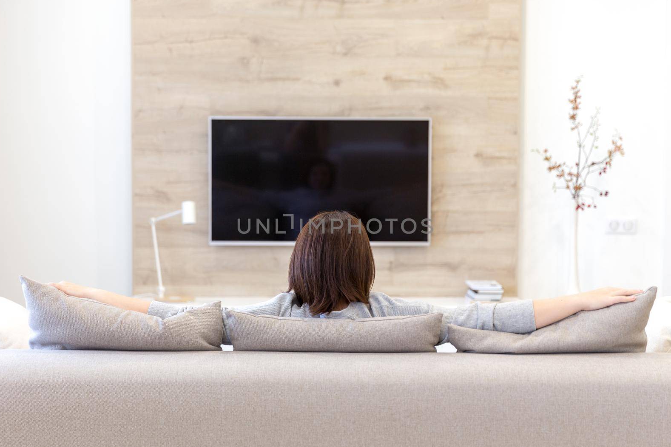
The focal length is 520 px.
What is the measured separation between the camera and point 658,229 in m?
3.48

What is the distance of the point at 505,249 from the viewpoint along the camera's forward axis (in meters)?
3.60

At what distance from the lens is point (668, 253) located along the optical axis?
3.43 metres

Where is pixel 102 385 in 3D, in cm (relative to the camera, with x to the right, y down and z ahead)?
(-49, 34, 109)

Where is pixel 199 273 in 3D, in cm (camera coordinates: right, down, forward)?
(-95, 35, 363)

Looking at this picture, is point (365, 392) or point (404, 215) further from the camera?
point (404, 215)

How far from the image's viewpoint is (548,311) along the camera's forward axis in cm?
122

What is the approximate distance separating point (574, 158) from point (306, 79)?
189 centimetres

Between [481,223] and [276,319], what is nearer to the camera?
[276,319]

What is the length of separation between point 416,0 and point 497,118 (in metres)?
0.97

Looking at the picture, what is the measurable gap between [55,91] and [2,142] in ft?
1.66

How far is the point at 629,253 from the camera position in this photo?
11.6ft

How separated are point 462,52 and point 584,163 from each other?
1115mm

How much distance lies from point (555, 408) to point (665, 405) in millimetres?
219

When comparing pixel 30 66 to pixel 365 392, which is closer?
pixel 365 392

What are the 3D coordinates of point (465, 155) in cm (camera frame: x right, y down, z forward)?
(89, -47, 358)

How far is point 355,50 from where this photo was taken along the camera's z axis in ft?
11.6

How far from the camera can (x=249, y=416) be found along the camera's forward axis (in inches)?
43.0

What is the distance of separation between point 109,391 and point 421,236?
2723 millimetres

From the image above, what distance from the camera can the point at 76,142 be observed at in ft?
11.9

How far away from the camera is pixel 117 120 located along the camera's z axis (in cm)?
364
